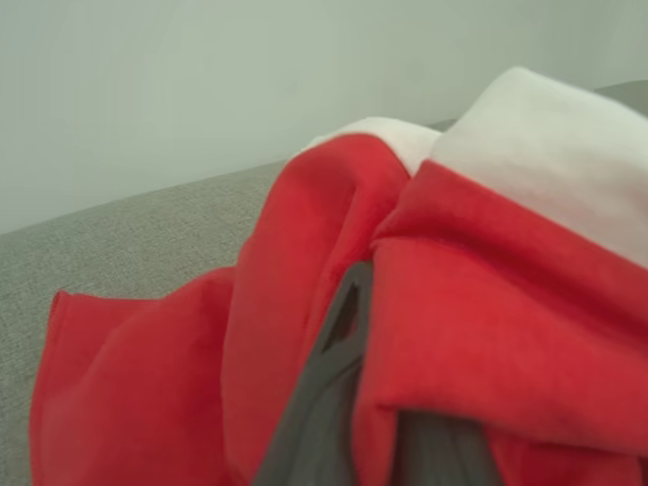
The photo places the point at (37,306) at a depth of 8.9 inches.
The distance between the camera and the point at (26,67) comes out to 13.6 inches.
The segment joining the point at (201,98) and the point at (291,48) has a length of 3.2 inches.
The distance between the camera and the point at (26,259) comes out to 9.9 inches.
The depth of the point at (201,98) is 16.0 inches.
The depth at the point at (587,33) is 21.2 inches.
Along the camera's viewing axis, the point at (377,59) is 17.9 inches out.
